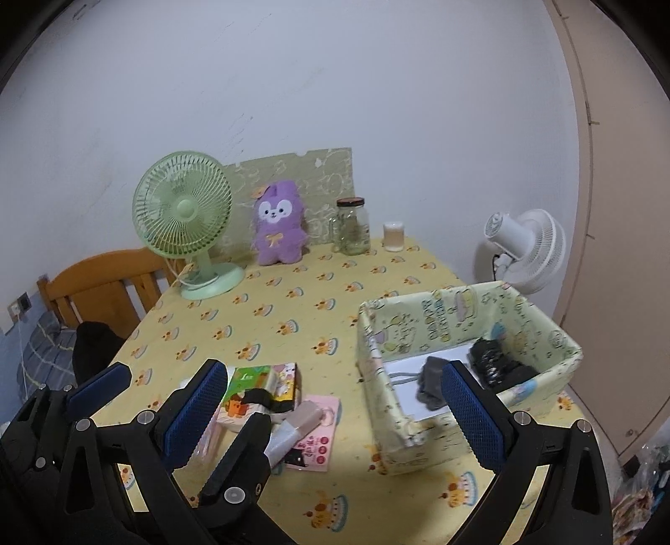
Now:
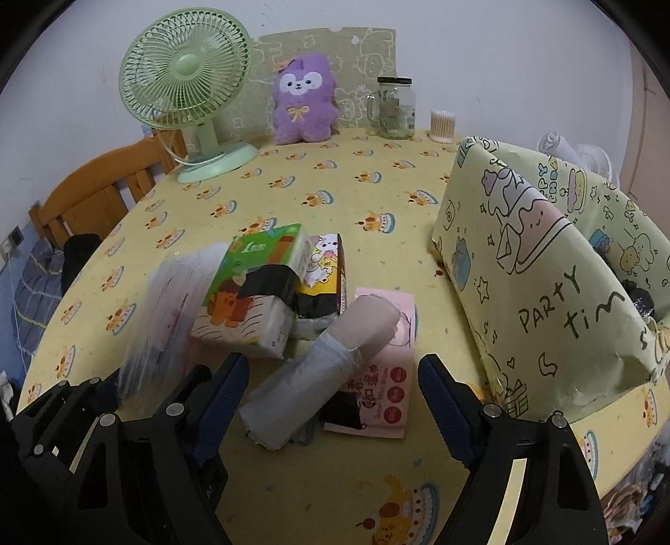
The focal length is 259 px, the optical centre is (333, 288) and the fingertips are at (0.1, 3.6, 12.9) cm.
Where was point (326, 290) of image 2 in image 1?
[287, 398]
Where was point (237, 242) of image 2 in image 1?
[237, 372]
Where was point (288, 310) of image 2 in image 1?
[266, 410]
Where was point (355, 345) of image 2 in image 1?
[298, 427]
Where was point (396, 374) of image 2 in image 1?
[323, 440]
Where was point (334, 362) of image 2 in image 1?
[289, 435]
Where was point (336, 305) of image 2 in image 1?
[291, 406]
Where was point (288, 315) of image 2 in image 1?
[267, 412]
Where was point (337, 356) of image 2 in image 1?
[291, 432]
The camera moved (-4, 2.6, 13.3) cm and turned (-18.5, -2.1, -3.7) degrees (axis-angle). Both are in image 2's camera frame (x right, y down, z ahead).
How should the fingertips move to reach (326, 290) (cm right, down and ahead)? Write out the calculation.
Same point in image 1: (287, 398)
Lens distortion: too large to triangulate
Estimated depth ≈ 14.8 cm
Right of the camera = (x - centre x) · depth / focal length = (326 - 333) · 14.8 / 259 = -0.4 cm
Down from the camera = (y - centre y) · depth / focal length = (290 - 288) · 14.8 / 259 = 0.1 cm
Offset = (right, down, depth) - fingertips = (-0.4, 0.1, 14.8) - (0.1, 3.6, 12.9) = (-0.5, -3.5, 1.9) cm
Is that point where the fingertips would close? no
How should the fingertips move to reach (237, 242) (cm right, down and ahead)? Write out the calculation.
Same point in image 1: (237, 372)
Lens distortion: too large to triangulate
Estimated depth ≈ 14.7 cm
Right of the camera ≈ -5.8 cm
Down from the camera ≈ -2.8 cm
Offset = (right, down, depth) - fingertips = (-5.8, -2.8, 14.7) - (0.1, 3.6, 12.9) = (-5.9, -6.4, 1.8) cm
Is that point where the fingertips would close? no
